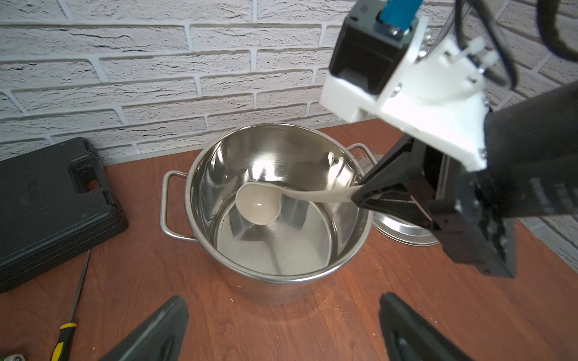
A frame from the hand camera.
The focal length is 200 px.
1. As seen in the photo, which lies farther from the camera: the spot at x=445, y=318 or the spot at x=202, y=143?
the spot at x=202, y=143
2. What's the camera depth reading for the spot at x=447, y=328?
around 354 mm
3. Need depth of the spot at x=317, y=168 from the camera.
around 393 mm
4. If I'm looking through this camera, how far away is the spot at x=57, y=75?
around 372 mm
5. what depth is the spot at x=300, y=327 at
around 333 mm
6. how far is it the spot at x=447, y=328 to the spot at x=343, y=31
around 474 mm
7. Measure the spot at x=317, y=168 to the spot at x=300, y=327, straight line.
around 259 mm
